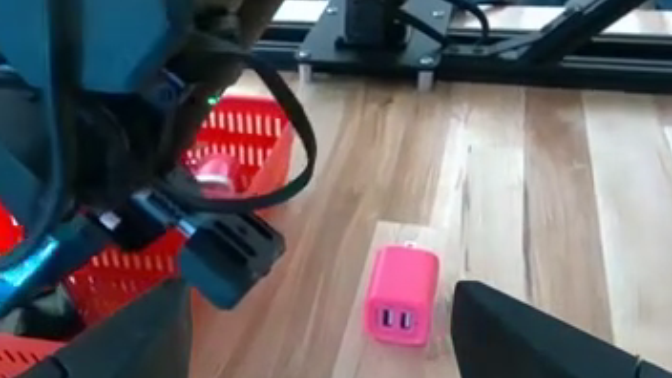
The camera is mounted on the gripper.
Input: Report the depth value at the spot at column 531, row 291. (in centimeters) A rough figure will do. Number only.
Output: 36
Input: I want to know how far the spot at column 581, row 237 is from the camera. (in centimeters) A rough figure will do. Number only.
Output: 39
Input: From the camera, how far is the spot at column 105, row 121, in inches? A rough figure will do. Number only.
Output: 8
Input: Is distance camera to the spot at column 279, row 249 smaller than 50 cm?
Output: yes
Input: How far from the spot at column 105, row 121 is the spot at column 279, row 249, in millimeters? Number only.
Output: 112
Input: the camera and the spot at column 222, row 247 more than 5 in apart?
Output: yes
